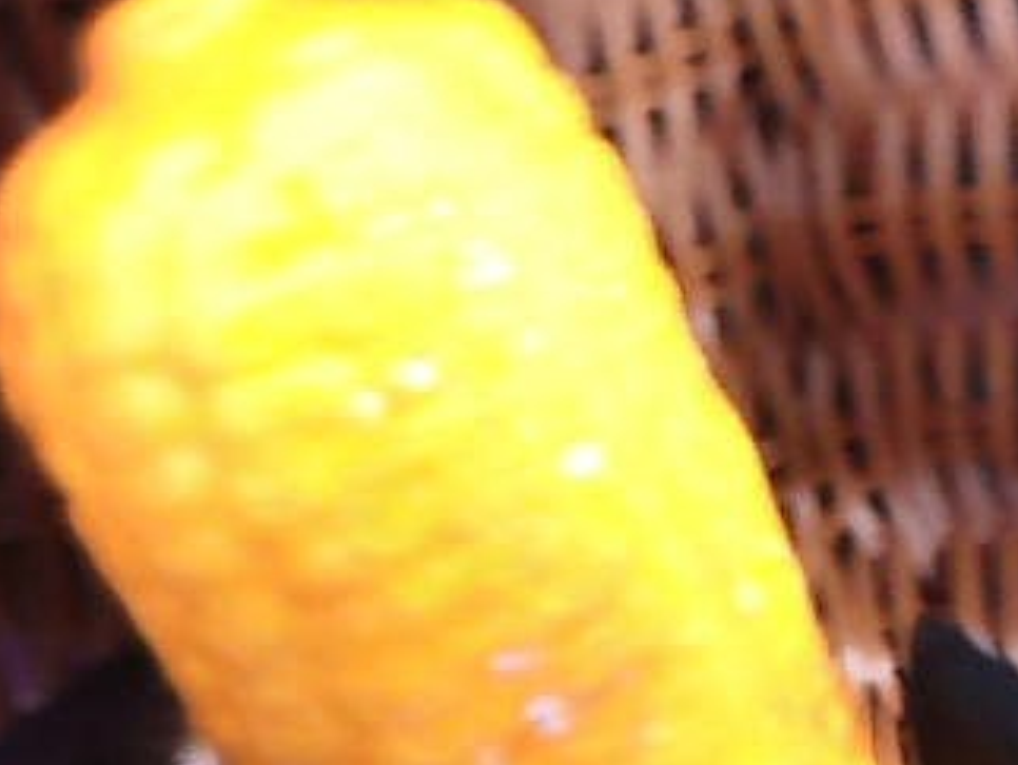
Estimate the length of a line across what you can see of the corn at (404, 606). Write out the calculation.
True span ≈ 4.4 cm
Edges: (188, 707), (749, 445)
Span in the image = √((749 − 188)² + (707 − 445)²) = 619 px
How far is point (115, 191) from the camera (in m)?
0.087
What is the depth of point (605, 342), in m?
0.096
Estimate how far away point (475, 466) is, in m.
0.091
